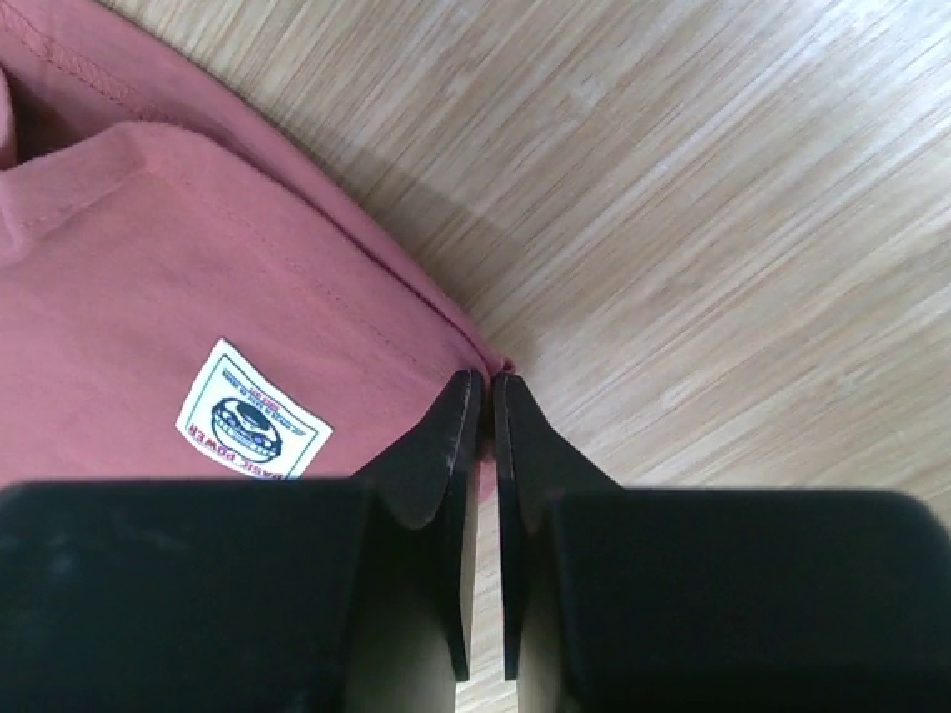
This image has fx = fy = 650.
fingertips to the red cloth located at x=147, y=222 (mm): 95
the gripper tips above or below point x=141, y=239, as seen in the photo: below
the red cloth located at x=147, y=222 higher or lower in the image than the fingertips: higher
